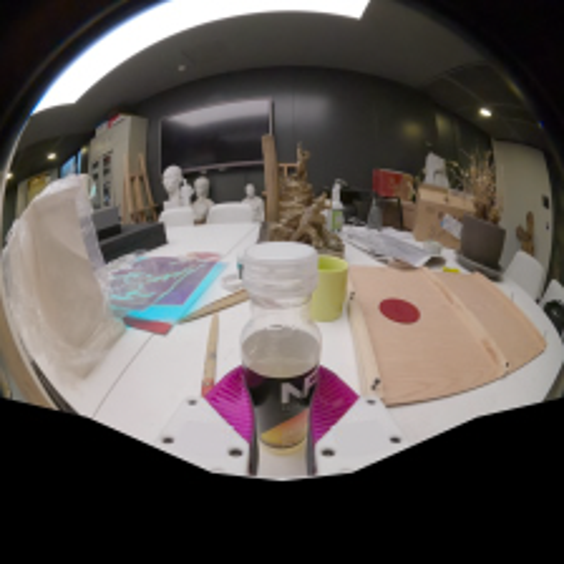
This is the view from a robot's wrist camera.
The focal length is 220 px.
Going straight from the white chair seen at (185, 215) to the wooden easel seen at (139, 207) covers 46 in.
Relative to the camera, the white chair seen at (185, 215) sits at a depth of 69 in.
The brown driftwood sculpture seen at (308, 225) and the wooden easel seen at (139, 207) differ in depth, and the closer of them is the brown driftwood sculpture.
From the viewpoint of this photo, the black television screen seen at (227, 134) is 83 in away.
